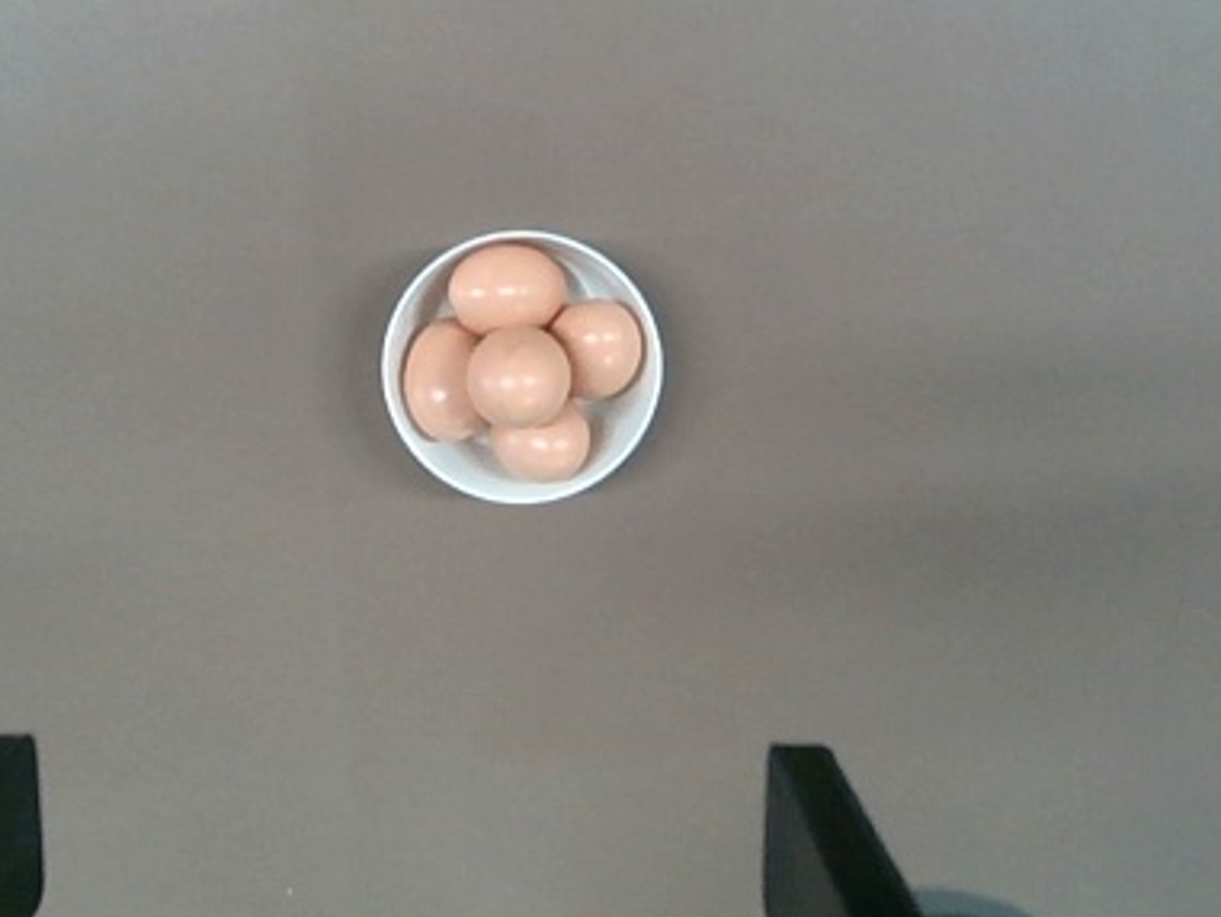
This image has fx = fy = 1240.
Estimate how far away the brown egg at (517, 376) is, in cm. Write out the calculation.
Actual size: about 4.1 cm
Edges: (469, 376), (568, 376)
Apparent size = 568 - 469 = 99 px
Depth = focal length * actual size / apparent size = 1240 * 4.1 / 99 = 51.4 cm
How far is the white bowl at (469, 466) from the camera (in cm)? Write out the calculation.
Actual size: about 12.1 cm
Edges: (382, 367), (661, 367)
Apparent size = 661 - 382 = 279 px
Depth = focal length * actual size / apparent size = 1240 * 12.1 / 279 = 53.8 cm
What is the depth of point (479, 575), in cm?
59.3
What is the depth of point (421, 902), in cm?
62.5
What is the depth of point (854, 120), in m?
0.553
